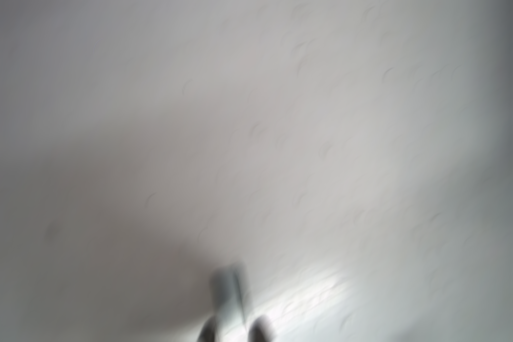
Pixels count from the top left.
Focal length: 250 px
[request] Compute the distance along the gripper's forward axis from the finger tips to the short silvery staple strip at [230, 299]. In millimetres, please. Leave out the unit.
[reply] 18
